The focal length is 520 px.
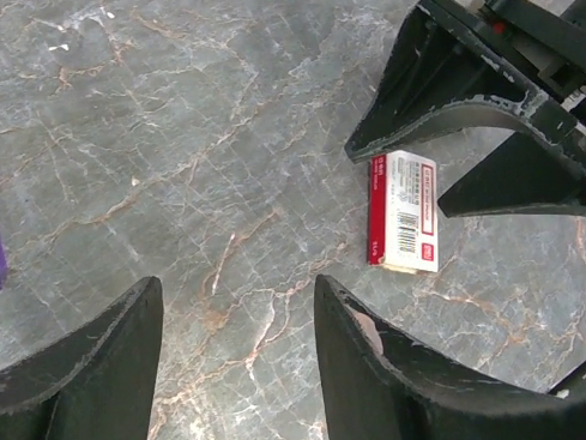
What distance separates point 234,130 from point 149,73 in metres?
0.053

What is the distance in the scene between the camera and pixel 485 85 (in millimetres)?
209

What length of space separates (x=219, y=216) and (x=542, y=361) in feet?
0.785

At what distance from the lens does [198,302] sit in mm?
248

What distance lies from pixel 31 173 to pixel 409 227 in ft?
0.656

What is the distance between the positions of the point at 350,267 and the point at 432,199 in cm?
6.5

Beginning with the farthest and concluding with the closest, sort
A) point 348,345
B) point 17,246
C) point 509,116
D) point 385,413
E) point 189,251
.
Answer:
1. point 189,251
2. point 17,246
3. point 509,116
4. point 348,345
5. point 385,413

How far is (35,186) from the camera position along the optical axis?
22.2 cm

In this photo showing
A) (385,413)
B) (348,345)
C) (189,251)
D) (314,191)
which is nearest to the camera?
(385,413)

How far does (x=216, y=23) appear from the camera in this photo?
0.290 m

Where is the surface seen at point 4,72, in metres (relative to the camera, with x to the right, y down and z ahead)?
(-0.133, -0.068, 0.227)

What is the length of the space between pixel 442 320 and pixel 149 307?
23.7 cm

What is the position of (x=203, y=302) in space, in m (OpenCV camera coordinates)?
(-0.044, 0.040, 0.249)

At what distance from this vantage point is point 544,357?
0.356 m

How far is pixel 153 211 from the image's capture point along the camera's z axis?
0.247 m

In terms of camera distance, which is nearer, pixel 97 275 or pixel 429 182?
pixel 97 275

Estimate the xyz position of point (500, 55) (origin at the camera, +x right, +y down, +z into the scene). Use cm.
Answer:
(8.1, -6.5, 21.2)

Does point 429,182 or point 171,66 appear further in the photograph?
point 429,182

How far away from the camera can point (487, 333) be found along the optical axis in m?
0.335

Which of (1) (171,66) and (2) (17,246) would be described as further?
(1) (171,66)

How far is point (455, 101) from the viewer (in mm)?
211

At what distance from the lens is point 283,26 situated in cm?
31.3

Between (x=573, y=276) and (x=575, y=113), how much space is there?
207 millimetres
